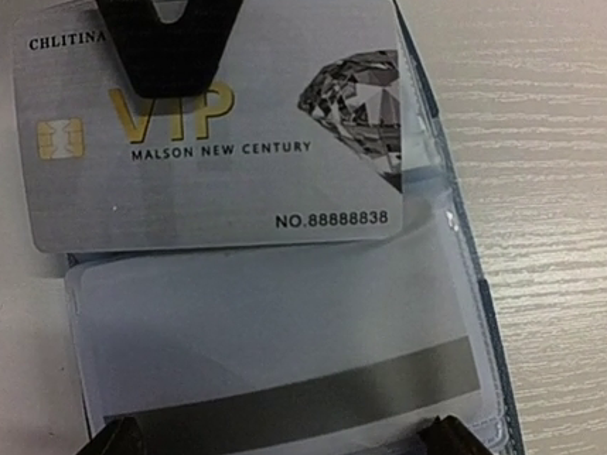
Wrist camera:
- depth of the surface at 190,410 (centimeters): 10.0
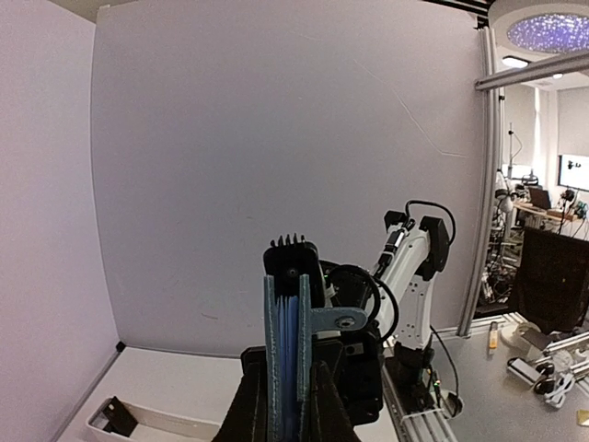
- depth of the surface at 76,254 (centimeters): 65.3
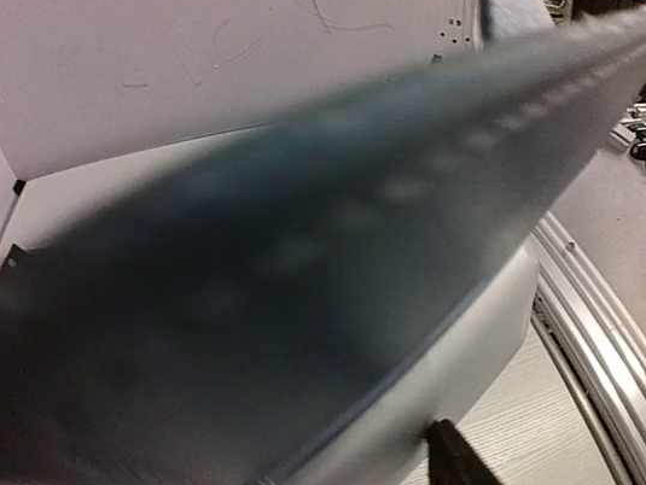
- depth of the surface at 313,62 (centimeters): 67.6
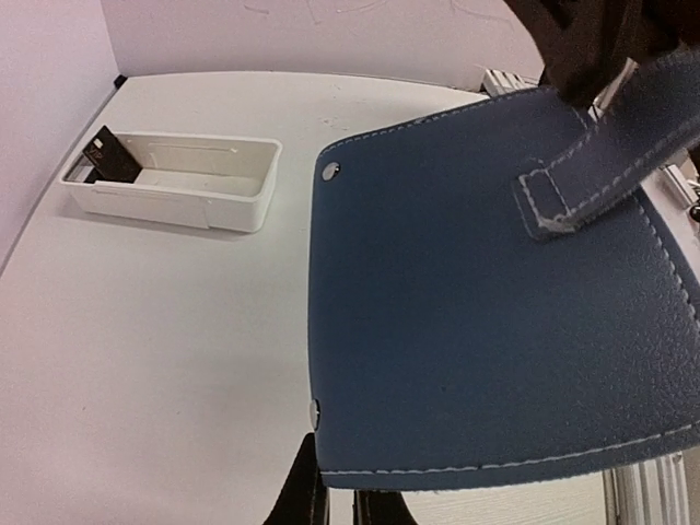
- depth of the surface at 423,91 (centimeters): 61.2
